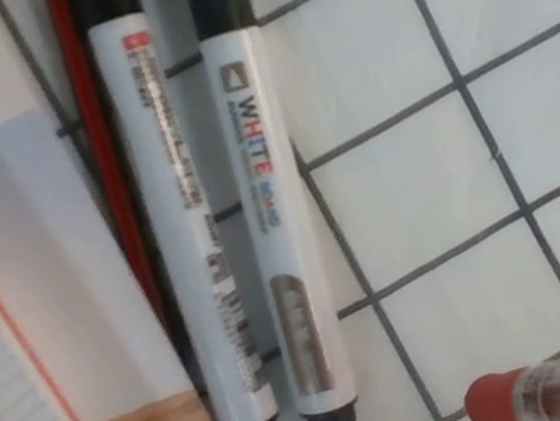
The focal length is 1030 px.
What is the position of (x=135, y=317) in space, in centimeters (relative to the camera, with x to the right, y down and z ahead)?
(-3.7, 2.7, 26.3)

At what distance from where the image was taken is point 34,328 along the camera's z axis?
26.0 cm

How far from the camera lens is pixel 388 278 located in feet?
0.898

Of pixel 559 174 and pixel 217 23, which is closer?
pixel 217 23

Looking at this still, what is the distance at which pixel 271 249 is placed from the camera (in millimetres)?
258

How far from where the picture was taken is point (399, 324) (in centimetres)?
27.5

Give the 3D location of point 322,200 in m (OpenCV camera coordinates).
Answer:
(0.011, -0.003, 0.270)

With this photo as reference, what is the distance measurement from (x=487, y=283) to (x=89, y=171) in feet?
0.357

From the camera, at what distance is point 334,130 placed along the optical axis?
0.885ft

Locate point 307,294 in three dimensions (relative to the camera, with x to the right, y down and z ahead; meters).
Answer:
(0.007, 0.021, 0.258)

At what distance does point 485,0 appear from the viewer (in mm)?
268

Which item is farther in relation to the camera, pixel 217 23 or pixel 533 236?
pixel 533 236

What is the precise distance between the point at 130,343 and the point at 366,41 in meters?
0.099

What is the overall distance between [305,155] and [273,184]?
1.9cm

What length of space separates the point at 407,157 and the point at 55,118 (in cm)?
9.2

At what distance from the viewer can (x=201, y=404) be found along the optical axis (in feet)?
0.874

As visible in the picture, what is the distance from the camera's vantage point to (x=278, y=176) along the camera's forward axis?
256 millimetres

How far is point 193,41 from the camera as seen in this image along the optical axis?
0.267 m

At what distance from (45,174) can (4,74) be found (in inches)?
1.05

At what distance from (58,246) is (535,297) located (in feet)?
0.413
